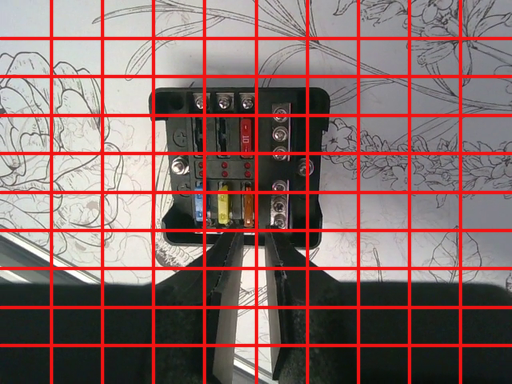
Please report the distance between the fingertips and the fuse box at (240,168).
roughly 1.5 inches
